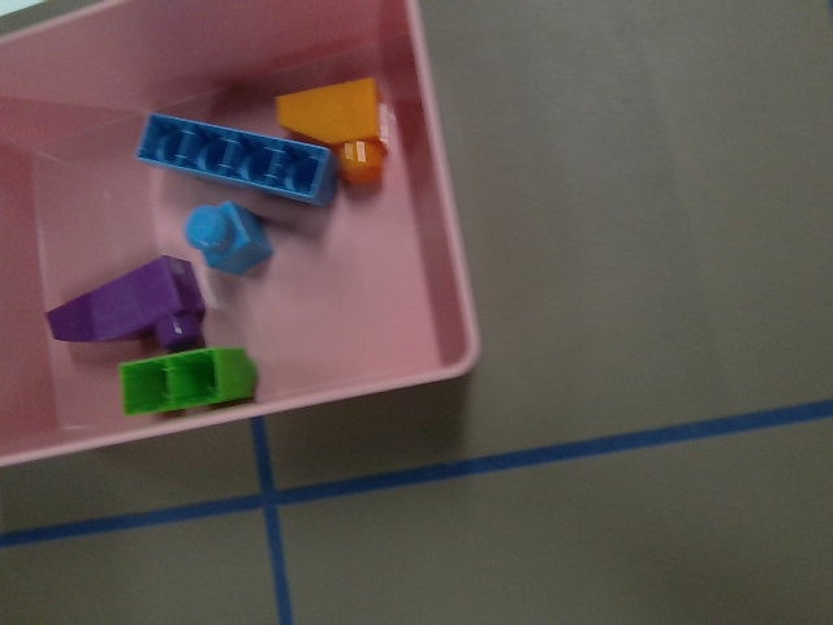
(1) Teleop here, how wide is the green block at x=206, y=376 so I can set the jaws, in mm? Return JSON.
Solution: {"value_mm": 33}
